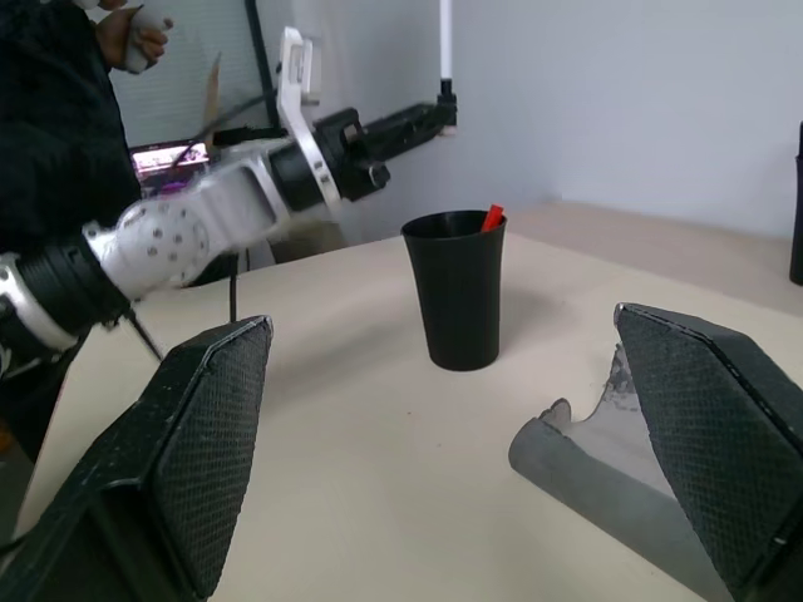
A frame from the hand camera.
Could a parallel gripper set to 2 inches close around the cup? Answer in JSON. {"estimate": false}
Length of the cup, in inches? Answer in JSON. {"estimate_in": 5.2}
